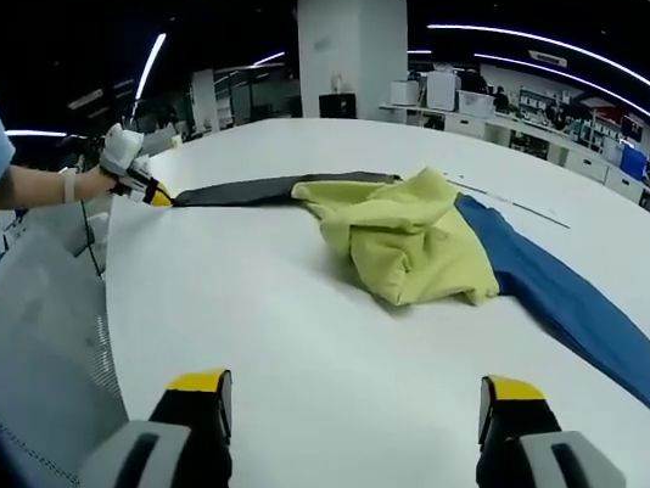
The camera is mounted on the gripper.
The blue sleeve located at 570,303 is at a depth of 16.4 cm.
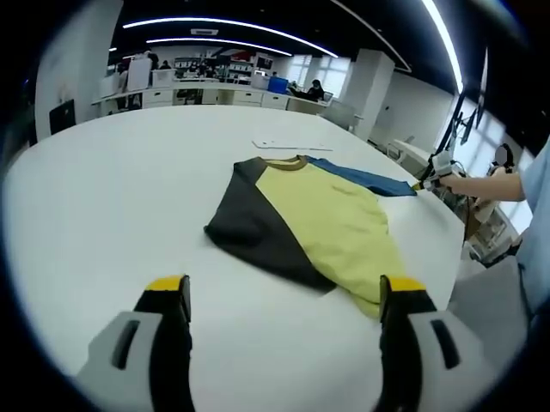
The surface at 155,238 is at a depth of 19.9 cm.
